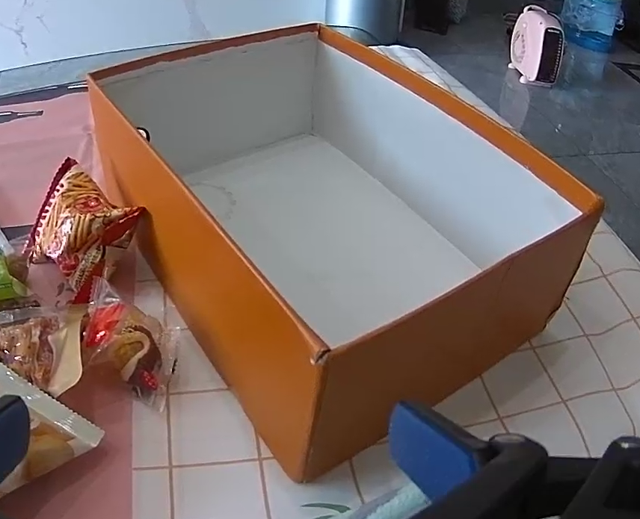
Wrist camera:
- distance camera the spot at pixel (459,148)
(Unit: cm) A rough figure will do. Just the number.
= 39
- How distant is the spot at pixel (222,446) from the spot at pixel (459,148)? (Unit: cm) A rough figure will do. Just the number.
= 26
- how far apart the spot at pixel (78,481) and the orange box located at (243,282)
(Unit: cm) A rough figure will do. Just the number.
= 15
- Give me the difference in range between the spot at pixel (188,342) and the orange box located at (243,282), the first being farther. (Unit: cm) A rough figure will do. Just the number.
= 10
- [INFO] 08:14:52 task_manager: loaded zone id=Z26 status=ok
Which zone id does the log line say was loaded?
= Zone Z26
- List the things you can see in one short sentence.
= I can see an open box, several packaged snacks, a checked tablecloth, a pink mat, a small pink and white appliance, a blue water bottle and parts of a gripper.
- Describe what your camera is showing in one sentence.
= An empty orange-brown box with a white interior sits on a table with a checked cover, with wrapped snacks on the left and blue-tipped gripper parts at the bottom.
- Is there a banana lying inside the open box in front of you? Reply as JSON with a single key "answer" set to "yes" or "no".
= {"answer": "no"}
